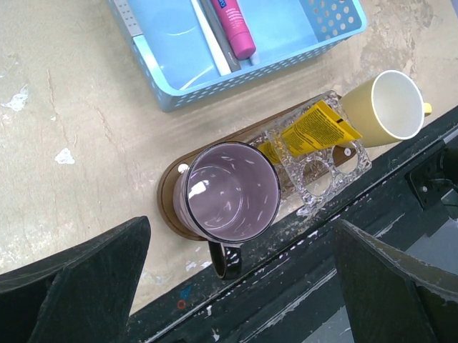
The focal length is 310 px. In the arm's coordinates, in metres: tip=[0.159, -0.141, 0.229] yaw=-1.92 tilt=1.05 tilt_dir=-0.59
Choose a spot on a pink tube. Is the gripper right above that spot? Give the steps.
Pink tube: at (231, 24)
Spot straight below the gripper: (188, 223)
Offset right in the image ~ 0.059 m
Offset up in the image ~ 0.248 m
Image right, in the arm's axes = (cos(yaw), sin(yaw)) = (cos(-1.92), sin(-1.92)) = (-0.342, -0.940)
Image up, in the arm's axes = (-sin(yaw), cos(yaw)) = (0.940, -0.342)
Move = offset right * image right + offset up * image up = 0.059 * (-0.342, -0.940) + 0.248 * (0.940, -0.342) = (0.213, -0.140) m
New position = tip + move = (0.159, -0.141) + (0.213, -0.140) = (0.372, -0.281) m
Distance to move = sqrt(0.213**2 + (-0.140)**2) = 0.255 m
Lined up (within 0.02 m)? 0.255 >= 0.02, so no
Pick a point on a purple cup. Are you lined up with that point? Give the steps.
Purple cup: at (227, 192)
Spot straight below the gripper: (188, 223)
Offset right in the image ~ 0.057 m
Offset up in the image ~ 0.036 m
Image right, in the arm's axes = (cos(yaw), sin(yaw)) = (cos(-1.92), sin(-1.92)) = (-0.342, -0.940)
Image up, in the arm's axes = (-sin(yaw), cos(yaw)) = (0.940, -0.342)
Move = offset right * image right + offset up * image up = 0.057 * (-0.342, -0.940) + 0.036 * (0.940, -0.342) = (0.014, -0.066) m
New position = tip + move = (0.159, -0.141) + (0.014, -0.066) = (0.173, -0.207) m
Distance to move = sqrt(0.014**2 + (-0.066)**2) = 0.067 m
Lined up (within 0.02 m)? 0.067 >= 0.02, so no
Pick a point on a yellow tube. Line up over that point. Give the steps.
Yellow tube: at (319, 131)
Spot straight below the gripper: (188, 223)
Offset right in the image ~ 0.098 m
Offset up in the image ~ 0.078 m
Image right, in the arm's axes = (cos(yaw), sin(yaw)) = (cos(-1.92), sin(-1.92)) = (-0.342, -0.940)
Image up, in the arm's axes = (-sin(yaw), cos(yaw)) = (0.940, -0.342)
Move = offset right * image right + offset up * image up = 0.098 * (-0.342, -0.940) + 0.078 * (0.940, -0.342) = (0.040, -0.119) m
New position = tip + move = (0.159, -0.141) + (0.040, -0.119) = (0.199, -0.260) m
Distance to move = sqrt(0.040**2 + (-0.119)**2) = 0.126 m
Already lined up (within 0.02 m)? 0.126 >= 0.02, so no
